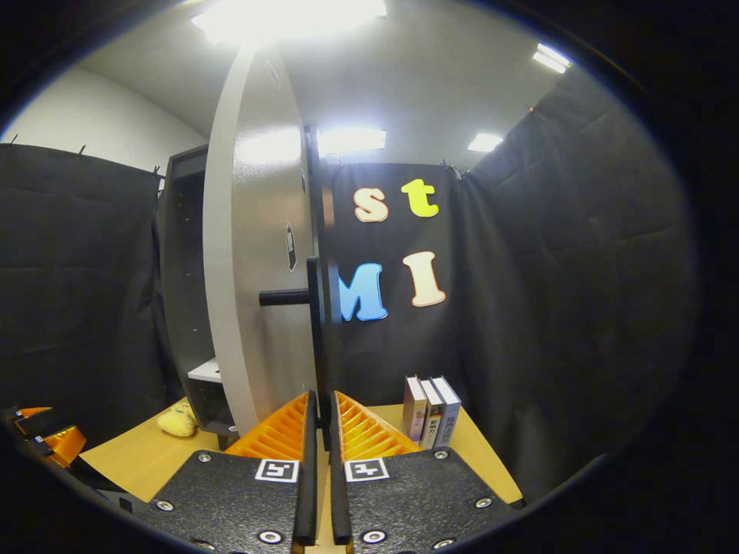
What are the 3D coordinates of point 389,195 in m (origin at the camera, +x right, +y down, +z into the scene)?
(0.122, -0.489, 1.236)

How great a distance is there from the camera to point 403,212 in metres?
1.22

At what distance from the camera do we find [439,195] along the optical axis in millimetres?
1276

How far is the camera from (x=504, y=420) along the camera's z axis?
0.73 metres

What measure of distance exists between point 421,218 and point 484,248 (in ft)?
1.20

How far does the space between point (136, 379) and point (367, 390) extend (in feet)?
3.30

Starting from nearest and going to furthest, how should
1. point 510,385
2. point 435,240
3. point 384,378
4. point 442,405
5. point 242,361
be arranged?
point 242,361
point 442,405
point 510,385
point 384,378
point 435,240

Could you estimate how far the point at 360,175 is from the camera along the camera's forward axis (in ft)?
4.08

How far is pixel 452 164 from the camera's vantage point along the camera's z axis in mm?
1376

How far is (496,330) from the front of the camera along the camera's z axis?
37.36 inches

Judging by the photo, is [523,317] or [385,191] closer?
[523,317]

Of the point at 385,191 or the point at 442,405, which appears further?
the point at 385,191

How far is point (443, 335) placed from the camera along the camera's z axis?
1084 millimetres

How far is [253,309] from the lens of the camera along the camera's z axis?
109mm

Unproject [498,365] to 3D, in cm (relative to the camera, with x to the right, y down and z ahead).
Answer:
(56.5, 40.8, 87.6)

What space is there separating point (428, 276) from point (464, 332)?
0.35 m

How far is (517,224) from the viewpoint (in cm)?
84.7

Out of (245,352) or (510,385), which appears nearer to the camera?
(245,352)

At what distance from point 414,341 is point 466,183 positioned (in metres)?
0.98

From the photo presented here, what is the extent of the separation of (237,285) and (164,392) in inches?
46.13

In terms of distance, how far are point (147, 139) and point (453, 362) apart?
1908 mm

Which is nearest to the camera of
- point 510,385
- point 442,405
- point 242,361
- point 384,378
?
point 242,361

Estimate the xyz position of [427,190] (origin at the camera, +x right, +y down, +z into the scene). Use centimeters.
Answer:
(34.3, -54.2, 127.7)
